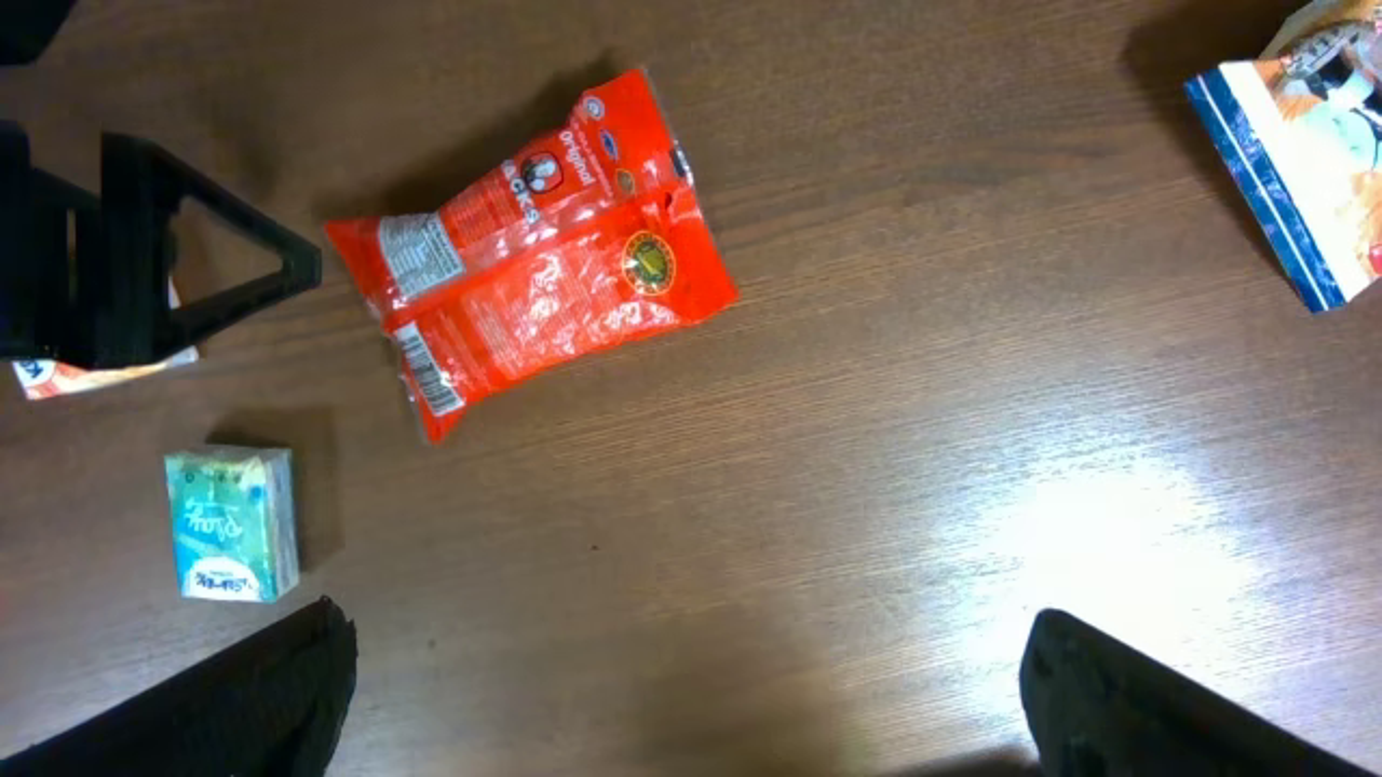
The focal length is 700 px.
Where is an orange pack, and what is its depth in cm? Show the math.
Location: (558, 266)
Edge pixels: (387, 333), (693, 182)
Size in pixels = √((693 − 387)² + (333 − 182)²) = 341 px
Physical size ≈ 15.3 cm
Distance = focal length × physical size / size in pixels = 700 × 15.3 / 341 = 31.4 cm
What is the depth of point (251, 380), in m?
0.356
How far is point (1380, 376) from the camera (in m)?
0.344
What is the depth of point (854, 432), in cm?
35.4
